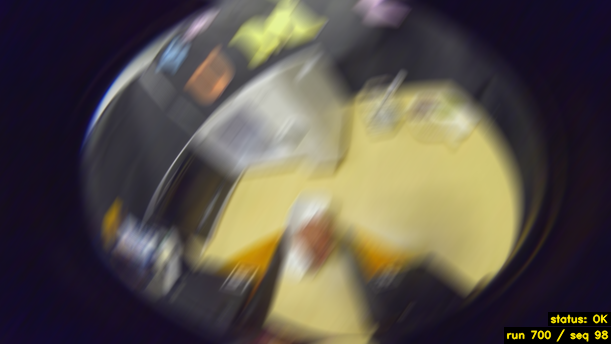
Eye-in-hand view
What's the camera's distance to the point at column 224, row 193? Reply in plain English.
The depth is 501 mm.
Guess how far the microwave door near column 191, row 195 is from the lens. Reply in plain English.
404 mm.
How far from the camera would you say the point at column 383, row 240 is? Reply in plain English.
The point at column 383, row 240 sits about 198 mm away.
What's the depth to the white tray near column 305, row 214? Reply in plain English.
Looks like 296 mm.
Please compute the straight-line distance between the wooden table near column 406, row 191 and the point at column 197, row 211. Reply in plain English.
approx 589 mm
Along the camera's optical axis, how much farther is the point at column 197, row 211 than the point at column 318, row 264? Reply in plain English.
It's 258 mm farther away.
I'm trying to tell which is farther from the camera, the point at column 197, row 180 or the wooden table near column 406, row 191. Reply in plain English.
Farther: the point at column 197, row 180
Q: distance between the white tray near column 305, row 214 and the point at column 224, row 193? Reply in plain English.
It comes to 364 mm.
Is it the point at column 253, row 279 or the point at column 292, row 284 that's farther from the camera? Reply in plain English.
That would be the point at column 292, row 284.
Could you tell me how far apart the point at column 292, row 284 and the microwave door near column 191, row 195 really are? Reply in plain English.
roughly 434 mm
